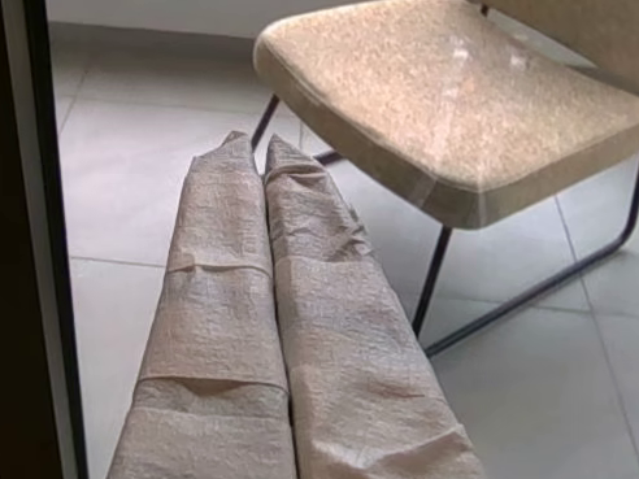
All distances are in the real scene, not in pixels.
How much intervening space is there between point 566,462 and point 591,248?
0.510m

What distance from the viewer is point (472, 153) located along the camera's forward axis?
1.336m

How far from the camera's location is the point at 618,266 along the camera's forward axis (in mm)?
1716

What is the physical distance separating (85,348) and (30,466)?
56.2cm

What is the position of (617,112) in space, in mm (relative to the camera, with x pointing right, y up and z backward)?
(482, 209, -1472)

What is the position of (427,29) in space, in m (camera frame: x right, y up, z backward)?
(0.199, 0.395, -1.634)

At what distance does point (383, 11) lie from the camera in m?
1.647

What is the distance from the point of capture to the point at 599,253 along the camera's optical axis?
5.649 feet

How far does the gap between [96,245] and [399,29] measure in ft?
2.334

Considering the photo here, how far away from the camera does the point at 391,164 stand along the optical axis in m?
1.351

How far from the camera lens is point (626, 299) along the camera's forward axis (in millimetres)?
1656

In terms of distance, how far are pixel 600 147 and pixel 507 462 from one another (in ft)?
1.696

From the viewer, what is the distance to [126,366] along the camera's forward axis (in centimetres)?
141.1

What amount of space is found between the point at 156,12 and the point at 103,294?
843 mm

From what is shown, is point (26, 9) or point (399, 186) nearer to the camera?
point (26, 9)

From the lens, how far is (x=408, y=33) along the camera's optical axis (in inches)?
63.47

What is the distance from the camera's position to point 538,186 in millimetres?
1329

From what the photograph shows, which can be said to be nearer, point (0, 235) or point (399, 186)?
point (0, 235)

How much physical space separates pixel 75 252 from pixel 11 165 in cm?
100.4

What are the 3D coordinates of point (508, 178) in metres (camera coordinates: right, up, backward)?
(0.271, 0.088, -1.293)
